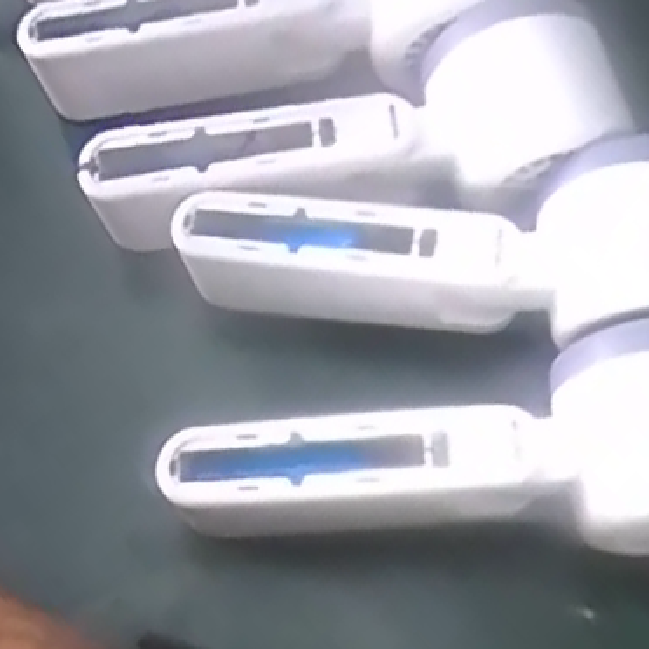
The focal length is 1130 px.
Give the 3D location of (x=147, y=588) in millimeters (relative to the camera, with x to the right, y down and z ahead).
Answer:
(-53, 78, 338)

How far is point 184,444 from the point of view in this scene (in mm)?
309

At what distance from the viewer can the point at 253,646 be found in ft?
1.095

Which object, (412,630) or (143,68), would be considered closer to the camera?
(412,630)

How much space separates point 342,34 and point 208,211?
84mm

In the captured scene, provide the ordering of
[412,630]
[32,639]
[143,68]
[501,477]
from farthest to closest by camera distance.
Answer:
[143,68] > [412,630] > [501,477] > [32,639]

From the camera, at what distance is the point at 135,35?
360 mm

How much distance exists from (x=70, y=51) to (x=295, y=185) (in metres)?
0.087

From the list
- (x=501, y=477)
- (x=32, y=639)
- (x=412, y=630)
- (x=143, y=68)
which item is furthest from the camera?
(x=143, y=68)

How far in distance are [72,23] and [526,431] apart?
0.194 metres

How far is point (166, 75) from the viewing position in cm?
37.0

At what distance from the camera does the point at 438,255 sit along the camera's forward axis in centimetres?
32.5

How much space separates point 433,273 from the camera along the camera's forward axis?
32.8cm

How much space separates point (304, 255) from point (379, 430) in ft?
0.188

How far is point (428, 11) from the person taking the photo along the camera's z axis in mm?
349

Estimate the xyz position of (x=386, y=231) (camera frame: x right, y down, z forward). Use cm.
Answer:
(1.8, -2.7, 33.0)

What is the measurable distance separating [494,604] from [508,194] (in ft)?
0.399

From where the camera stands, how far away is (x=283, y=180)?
336mm

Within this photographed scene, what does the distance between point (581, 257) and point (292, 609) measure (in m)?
0.133

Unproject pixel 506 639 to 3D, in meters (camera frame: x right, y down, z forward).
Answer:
(0.053, 0.091, 0.327)

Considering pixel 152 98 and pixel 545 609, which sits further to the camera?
pixel 152 98

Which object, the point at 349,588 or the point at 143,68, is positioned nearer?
the point at 349,588

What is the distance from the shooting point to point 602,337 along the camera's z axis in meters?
0.307
